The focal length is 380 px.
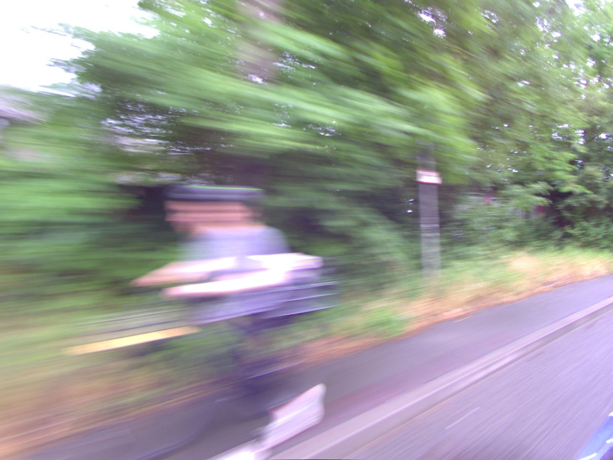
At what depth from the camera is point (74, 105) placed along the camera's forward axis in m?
3.75

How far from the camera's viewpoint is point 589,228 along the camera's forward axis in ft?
43.0

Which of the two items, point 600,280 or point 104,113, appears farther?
point 600,280

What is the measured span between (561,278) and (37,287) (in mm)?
10376

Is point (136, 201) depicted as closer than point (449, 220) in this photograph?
Yes

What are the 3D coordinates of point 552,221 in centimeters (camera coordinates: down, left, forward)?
(-36, -1105, 1676)

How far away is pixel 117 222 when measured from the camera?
5921 millimetres

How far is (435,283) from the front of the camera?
645 centimetres

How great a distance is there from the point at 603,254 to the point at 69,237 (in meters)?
13.4

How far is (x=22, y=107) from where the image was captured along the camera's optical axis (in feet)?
14.5

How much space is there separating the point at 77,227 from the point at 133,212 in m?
1.69

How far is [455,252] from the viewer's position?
8248 mm

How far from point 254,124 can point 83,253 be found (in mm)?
2558

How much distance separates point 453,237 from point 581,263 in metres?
3.51

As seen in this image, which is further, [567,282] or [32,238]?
[567,282]

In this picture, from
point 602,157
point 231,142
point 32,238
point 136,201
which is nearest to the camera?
point 231,142

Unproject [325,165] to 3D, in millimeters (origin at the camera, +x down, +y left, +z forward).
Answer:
(-919, -292, 5589)

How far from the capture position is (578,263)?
9.79 metres

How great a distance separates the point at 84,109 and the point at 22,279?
1.78 m

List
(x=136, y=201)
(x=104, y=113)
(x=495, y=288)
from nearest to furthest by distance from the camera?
(x=104, y=113), (x=136, y=201), (x=495, y=288)

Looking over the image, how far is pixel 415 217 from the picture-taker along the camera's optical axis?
8.56m

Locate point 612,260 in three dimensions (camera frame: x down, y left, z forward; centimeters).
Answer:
(90, -931, 1133)

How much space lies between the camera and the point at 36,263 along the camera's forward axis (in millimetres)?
4131
